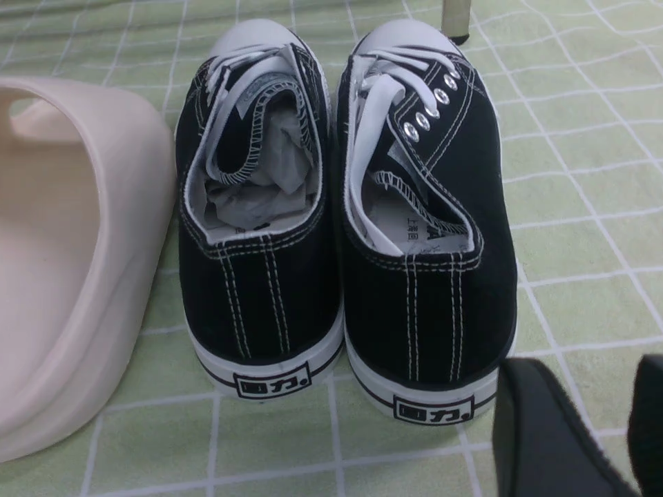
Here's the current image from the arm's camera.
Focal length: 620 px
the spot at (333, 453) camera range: 25.9 centimeters
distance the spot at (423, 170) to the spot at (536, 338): 12.1 centimeters
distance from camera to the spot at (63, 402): 25.9 centimeters
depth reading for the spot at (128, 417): 28.6 centimeters
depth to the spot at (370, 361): 25.2 centimeters
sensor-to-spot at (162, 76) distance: 52.5 centimeters
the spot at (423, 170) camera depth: 22.6 centimeters
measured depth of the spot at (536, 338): 29.9 centimeters
